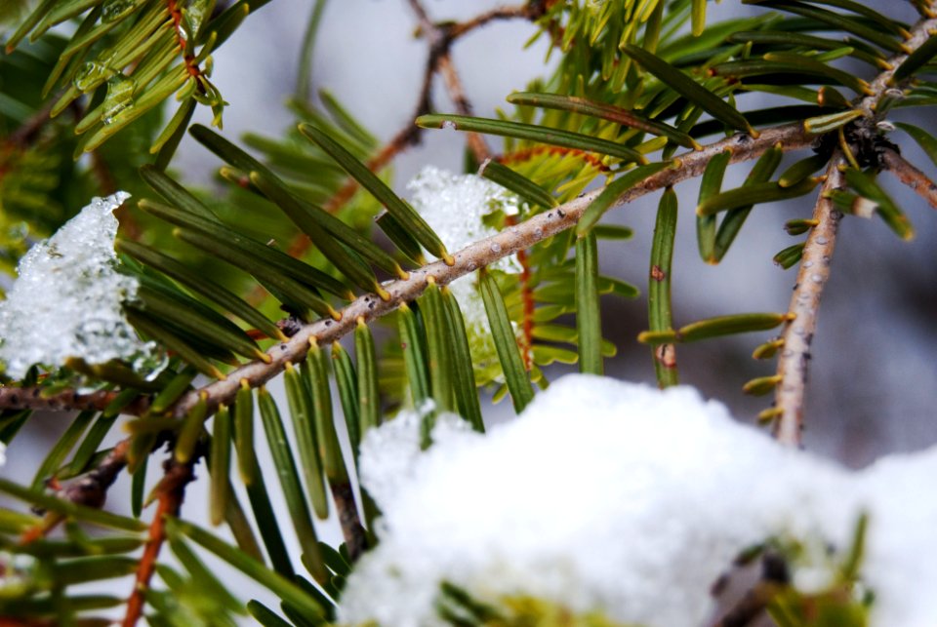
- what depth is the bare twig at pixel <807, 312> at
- around 125 millimetres
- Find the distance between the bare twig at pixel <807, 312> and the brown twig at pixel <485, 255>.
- around 43 millimetres
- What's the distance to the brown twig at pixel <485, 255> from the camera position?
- around 141 millimetres
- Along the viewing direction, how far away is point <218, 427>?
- around 124 millimetres
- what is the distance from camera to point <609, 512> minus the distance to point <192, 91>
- around -33 millimetres
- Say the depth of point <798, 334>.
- around 123 millimetres
